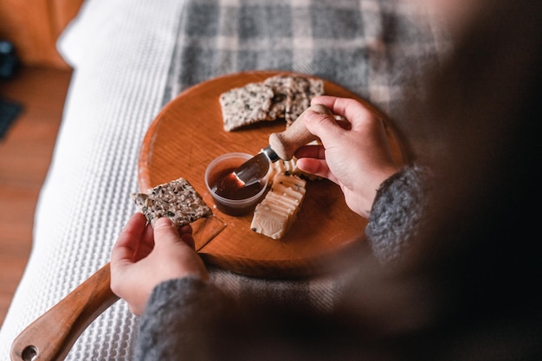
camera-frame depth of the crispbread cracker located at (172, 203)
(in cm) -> 68 centimetres
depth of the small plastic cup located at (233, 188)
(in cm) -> 72 centimetres
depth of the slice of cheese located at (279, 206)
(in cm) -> 70 centimetres
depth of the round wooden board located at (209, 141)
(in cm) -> 77 centimetres
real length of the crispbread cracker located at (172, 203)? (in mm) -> 68 millimetres
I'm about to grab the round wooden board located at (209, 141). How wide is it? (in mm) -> 219 millimetres
